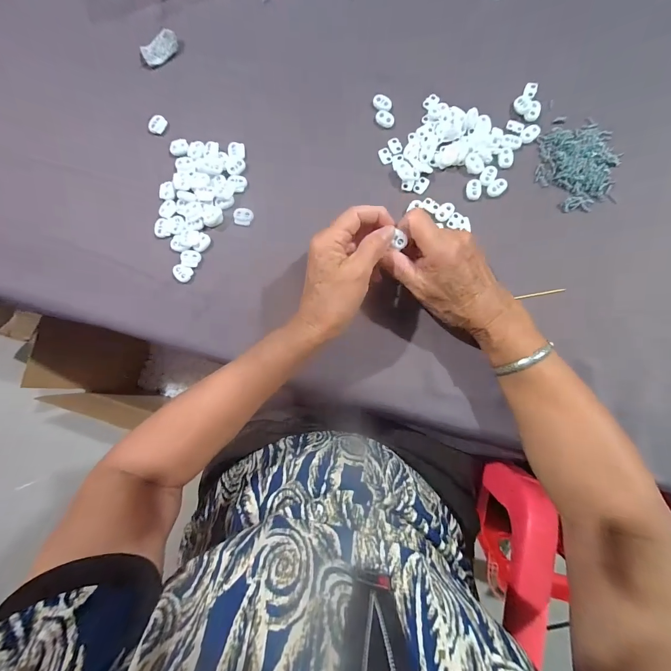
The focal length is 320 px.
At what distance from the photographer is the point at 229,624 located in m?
0.181

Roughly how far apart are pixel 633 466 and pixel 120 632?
1.230ft

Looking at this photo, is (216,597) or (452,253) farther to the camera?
(452,253)

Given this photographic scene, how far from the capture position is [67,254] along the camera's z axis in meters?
0.841

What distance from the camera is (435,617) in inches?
8.32

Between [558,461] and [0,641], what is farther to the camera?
[558,461]

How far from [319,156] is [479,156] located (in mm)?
241

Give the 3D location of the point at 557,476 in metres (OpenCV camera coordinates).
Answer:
(0.194, 0.123, 0.280)

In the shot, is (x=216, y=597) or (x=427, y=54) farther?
(x=427, y=54)

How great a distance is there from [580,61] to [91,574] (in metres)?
0.804

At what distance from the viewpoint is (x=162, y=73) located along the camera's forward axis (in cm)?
39.5

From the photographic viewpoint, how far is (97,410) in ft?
2.602

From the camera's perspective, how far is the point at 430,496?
14.05 inches

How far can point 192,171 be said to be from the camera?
366 mm

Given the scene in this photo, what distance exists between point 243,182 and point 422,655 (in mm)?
436

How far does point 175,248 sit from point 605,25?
0.654 metres

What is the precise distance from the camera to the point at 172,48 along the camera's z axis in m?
0.390

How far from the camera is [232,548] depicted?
0.233 meters

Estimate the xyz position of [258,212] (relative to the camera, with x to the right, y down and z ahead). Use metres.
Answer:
(-0.111, -0.179, 0.454)

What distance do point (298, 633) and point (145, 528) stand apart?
137 mm

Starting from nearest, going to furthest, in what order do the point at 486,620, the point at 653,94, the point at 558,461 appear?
the point at 486,620, the point at 558,461, the point at 653,94

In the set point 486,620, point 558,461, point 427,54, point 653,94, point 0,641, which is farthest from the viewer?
point 427,54

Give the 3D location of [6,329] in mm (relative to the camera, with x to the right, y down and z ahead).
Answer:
(-784, -16, 757)
